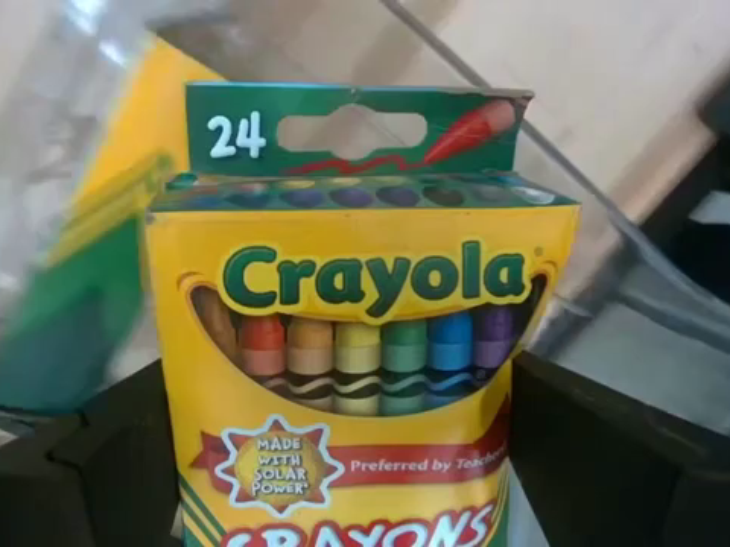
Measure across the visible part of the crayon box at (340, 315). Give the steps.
Physical size ≈ 5.9 cm
Edge pixels: (157, 315), (537, 315)
Size in the image = 537 - 157 = 380 px
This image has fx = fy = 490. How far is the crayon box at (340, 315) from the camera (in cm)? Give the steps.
Depth = focal length * physical size / size in the image = 490 * 5.9 / 380 = 7.6 cm
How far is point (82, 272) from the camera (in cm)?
11.5
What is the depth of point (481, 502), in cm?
8.4
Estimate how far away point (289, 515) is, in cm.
8.2
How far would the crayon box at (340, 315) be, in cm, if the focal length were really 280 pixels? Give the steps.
Depth = focal length * physical size / size in the image = 280 * 5.9 / 380 = 4.3 cm
